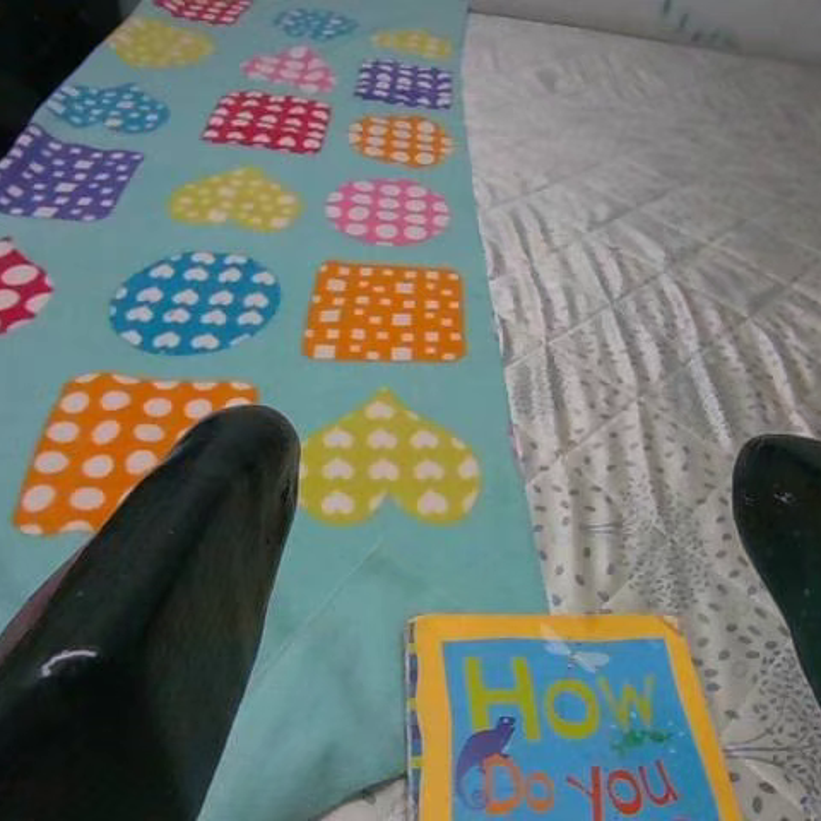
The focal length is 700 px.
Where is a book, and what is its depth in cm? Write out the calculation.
Location: (546, 717)
Endpoints: (407, 717), (708, 717)
Apparent span = 708 - 407 = 301 px
Actual span ≈ 15.9 cm
Depth = focal length * actual span / apparent span = 700 * 15.9 / 301 = 37.0 cm
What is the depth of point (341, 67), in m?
0.918
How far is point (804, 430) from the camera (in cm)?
55.3
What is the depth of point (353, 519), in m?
0.430
